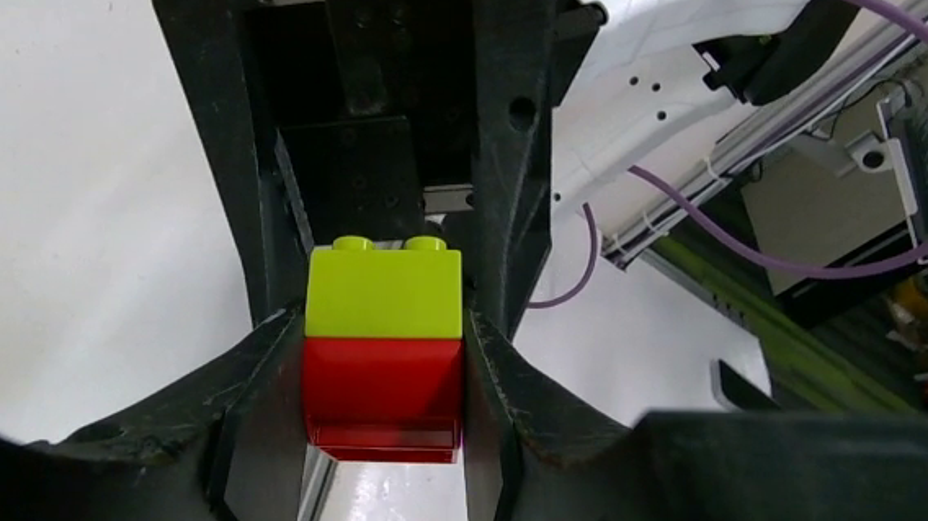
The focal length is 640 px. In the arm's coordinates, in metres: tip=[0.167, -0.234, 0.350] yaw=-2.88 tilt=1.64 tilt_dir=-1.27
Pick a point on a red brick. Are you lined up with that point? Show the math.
Red brick: pixel (384, 420)
Spot straight below the gripper: (385, 321)
Error right in the image ~ -0.001 m
Error up in the image ~ -0.027 m
Image right, in the arm's axes = (cos(yaw), sin(yaw)) = (cos(-2.88), sin(-2.88)) = (-0.966, -0.259)
Image up, in the arm's axes = (-sin(yaw), cos(yaw)) = (0.259, -0.966)
Move = error right * image right + error up * image up = -0.001 * (-0.966, -0.259) + (-0.027) * (0.259, -0.966) = (-0.006, 0.026) m
Goal = tip + move = (0.167, -0.234) + (-0.006, 0.026) = (0.161, -0.208) m
Length of the move = sqrt((-0.006)**2 + 0.026**2) = 0.027 m
Lined up (within 0.02 m)? 0.027 >= 0.02, so no
